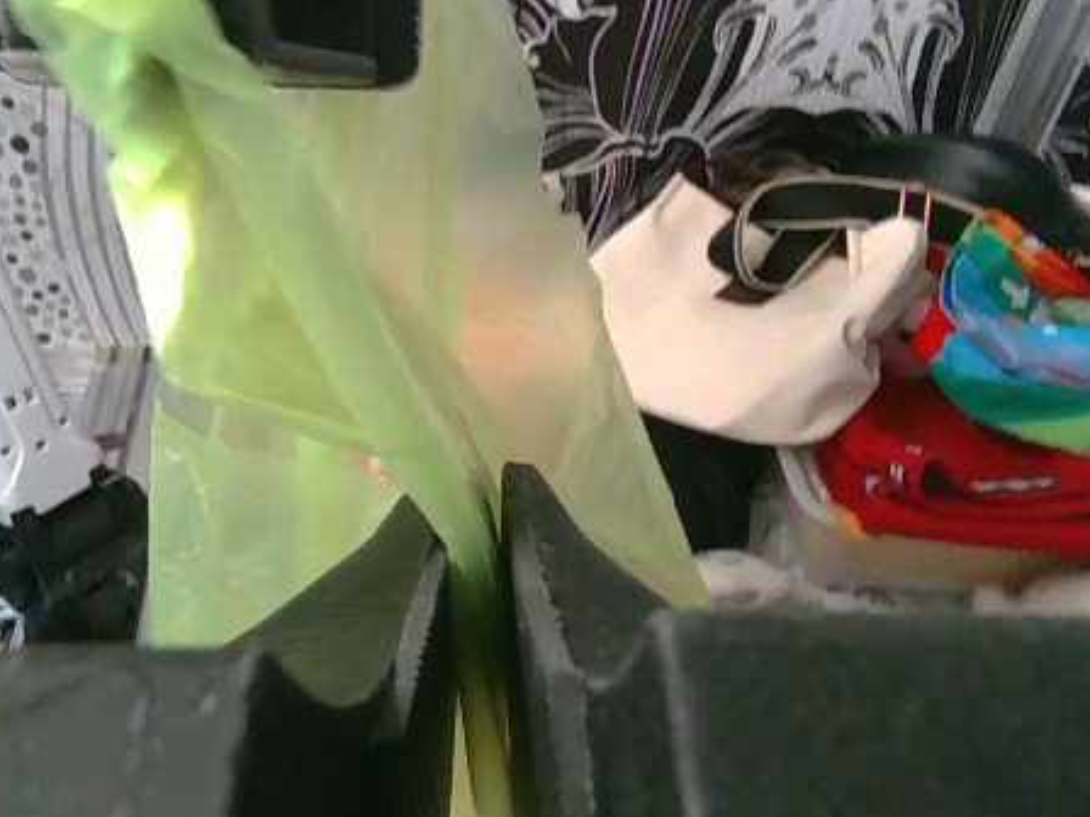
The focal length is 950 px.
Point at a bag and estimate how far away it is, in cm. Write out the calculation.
Pixel: (959, 178)
Endpoints: (736, 217), (1079, 205)
Size in the image = sqrt((1079 - 736)^2 + (217 - 205)^2) = 343 px
True size ≈ 25.6 cm
Depth = focal length * true size / size in the image = 950 * 25.6 / 343 = 70.9 cm
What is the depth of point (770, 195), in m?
0.751
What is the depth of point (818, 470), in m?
0.697
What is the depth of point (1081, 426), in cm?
66.8
